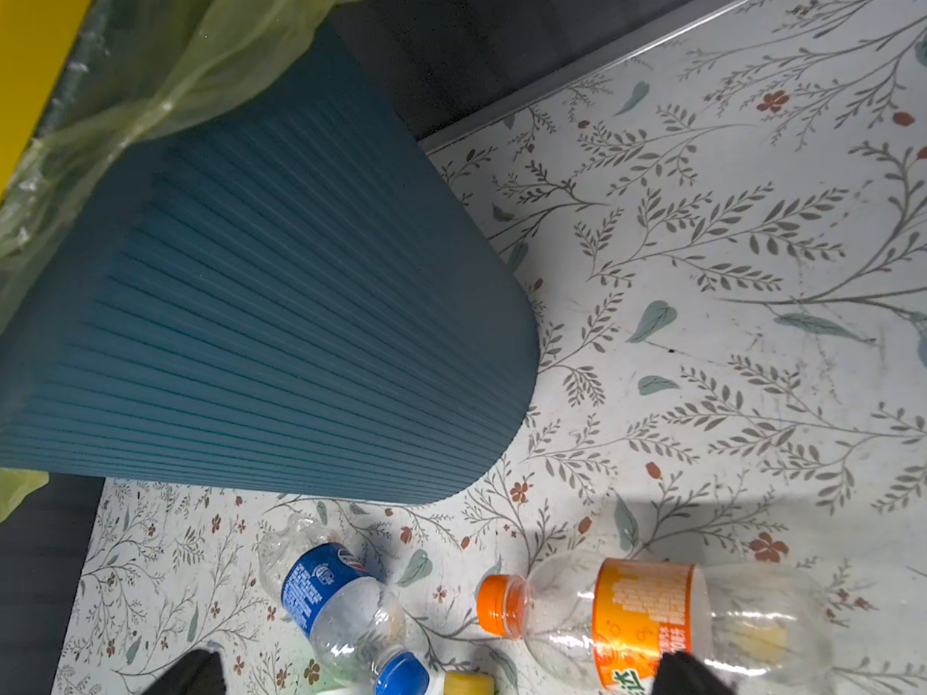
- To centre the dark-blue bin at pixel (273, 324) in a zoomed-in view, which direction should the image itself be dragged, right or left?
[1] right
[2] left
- 1
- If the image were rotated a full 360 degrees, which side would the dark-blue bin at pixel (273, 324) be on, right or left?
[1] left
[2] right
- 1
